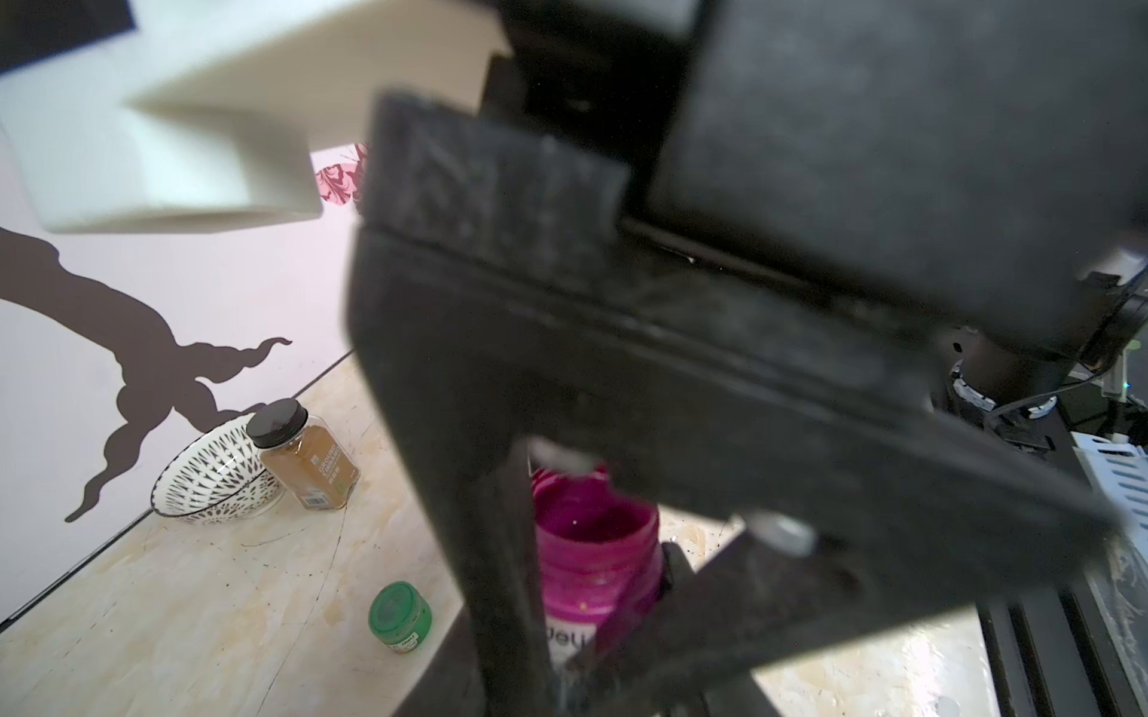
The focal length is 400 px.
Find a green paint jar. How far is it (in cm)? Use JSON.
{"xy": [400, 610], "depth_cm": 27.9}
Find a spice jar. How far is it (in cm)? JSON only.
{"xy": [305, 459], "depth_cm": 35.0}
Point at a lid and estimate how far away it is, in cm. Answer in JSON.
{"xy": [277, 422], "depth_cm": 34.0}
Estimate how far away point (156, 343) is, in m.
0.440
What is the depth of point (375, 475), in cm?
41.7
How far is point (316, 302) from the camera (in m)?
0.581
